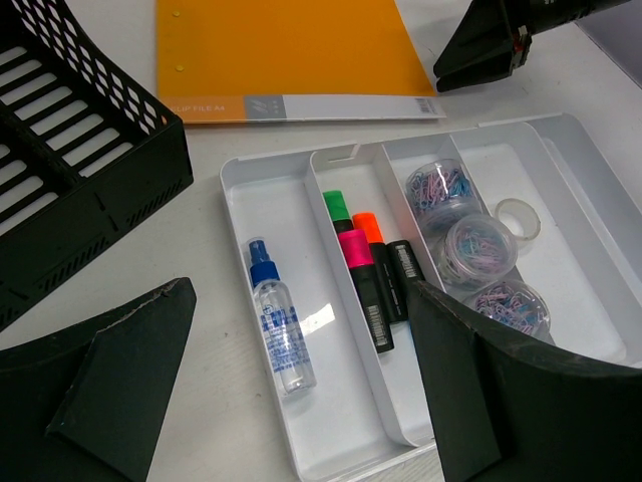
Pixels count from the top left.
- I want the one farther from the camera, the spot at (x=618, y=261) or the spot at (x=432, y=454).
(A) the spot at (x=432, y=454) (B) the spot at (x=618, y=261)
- (B)
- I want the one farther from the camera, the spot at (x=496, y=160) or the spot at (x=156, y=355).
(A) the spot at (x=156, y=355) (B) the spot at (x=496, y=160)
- (B)
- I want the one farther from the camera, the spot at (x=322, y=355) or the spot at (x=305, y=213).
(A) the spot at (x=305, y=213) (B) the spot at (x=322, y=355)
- (A)
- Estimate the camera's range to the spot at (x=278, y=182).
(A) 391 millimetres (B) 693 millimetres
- (A)
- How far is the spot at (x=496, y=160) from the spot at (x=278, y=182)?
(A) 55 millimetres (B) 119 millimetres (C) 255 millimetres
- (C)
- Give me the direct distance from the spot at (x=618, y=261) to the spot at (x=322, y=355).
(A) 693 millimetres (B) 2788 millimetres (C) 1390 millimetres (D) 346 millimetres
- (D)
